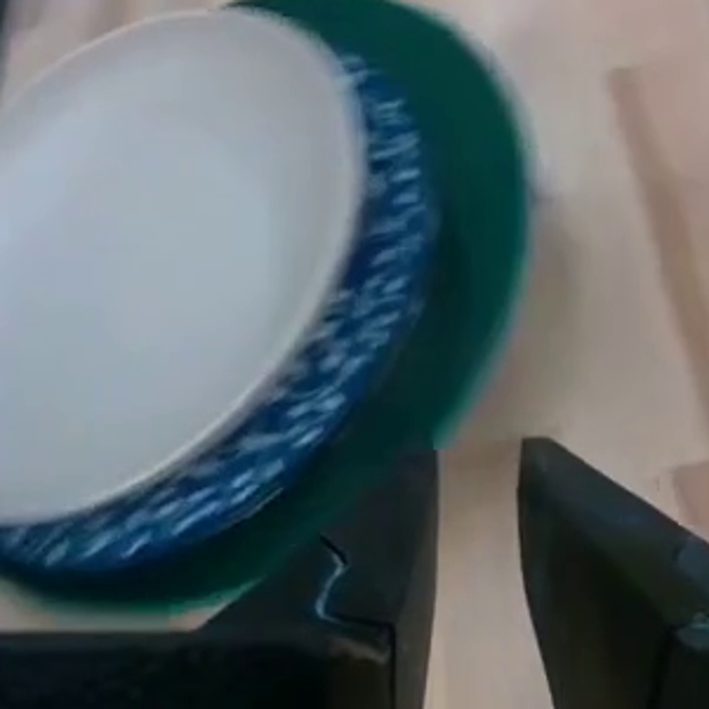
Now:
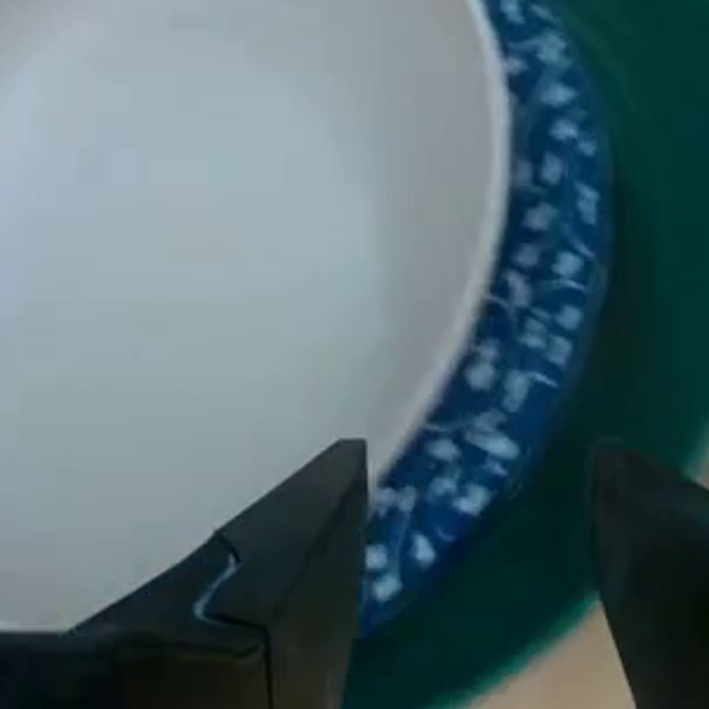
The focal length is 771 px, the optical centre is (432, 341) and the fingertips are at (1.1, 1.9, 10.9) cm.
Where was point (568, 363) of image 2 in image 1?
[387, 347]
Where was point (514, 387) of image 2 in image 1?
[350, 367]
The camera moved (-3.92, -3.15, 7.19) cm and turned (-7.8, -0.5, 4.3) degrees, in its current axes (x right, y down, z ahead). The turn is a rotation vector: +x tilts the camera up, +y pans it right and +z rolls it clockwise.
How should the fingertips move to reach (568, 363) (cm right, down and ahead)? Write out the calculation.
In image 1: (387, 347)
Lens distortion: small
Corrected for the turn = (387, 347) rotated by (7.8, 0.5, -4.3) degrees = (390, 245)
Parallax in x = 390 - 568 = -178 px
Pixels from centre = 390 - 432 = -42 px
Depth = (focal length * move right - pixels from centre * move ahead) / parallax = (771 * (-3.92) - (-42) * 7.19) / (-178) = (-3022.32 - (-301.98)) / (-178) = -2720.34 / (-178) = 15.3 cm
Right of the camera = (x - centre x) * depth / focal length = (568 - 432) * 15.3 / 771 = 2.7 cm
Down from the camera = (y - centre y) * depth / focal length = (363 - 341) * 15.3 / 771 = 0.4 cm
From the fingertips = (right, down, depth) - fingertips = (2.7, 0.4, 15.3) - (1.1, 1.9, 10.9) = (1.6, -1.5, 4.4) cm
Between the fingers? no
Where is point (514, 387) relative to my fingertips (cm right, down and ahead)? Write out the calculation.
In image 1: (350, 367)
Lens distortion: small
Corrected for the turn = (350, 367) rotated by (7.8, 0.5, -4.3) degrees = (355, 268)
Parallax in x = 355 - 514 = -159 px
Pixels from centre = 355 - 432 = -77 px
Depth = (focal length * move right - pixels from centre * move ahead) / parallax = (771 * (-3.92) - (-77) * 7.19) / (-159) = (-3022.32 - (-553.63)) / (-159) = -2468.69 / (-159) = 15.5 cm
Right of the camera = (x - centre x) * depth / focal length = (514 - 432) * 15.5 / 771 = 1.6 cm
Down from the camera = (y - centre y) * depth / focal length = (387 - 341) * 15.5 / 771 = 0.9 cm
From the fingertips = (right, down, depth) - fingertips = (1.6, 0.9, 15.5) - (1.1, 1.9, 10.9) = (0.5, -1.0, 4.6) cm
Between the fingers? no
